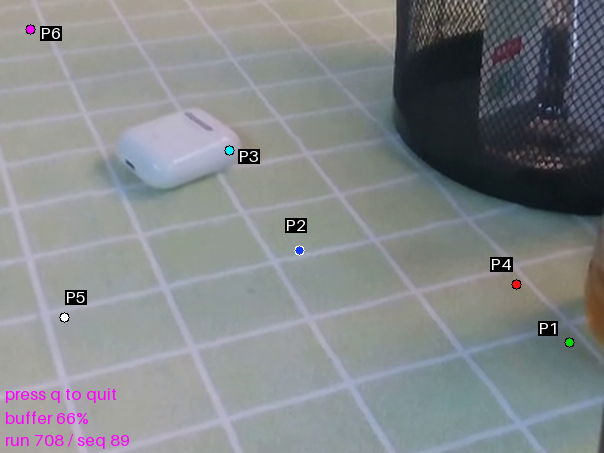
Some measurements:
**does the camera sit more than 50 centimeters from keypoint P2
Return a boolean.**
False

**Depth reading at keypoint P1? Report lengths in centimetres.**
36.1 centimeters

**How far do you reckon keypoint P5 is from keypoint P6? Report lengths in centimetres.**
28.9 centimeters

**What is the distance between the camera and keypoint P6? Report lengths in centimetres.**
59.6 centimeters

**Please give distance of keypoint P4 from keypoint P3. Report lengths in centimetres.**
15.4 centimeters

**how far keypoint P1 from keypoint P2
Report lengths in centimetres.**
12.2 centimeters

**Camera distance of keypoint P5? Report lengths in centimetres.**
36.9 centimeters

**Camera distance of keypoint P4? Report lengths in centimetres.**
39.1 centimeters

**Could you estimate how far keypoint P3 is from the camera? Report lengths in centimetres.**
45.2 centimeters

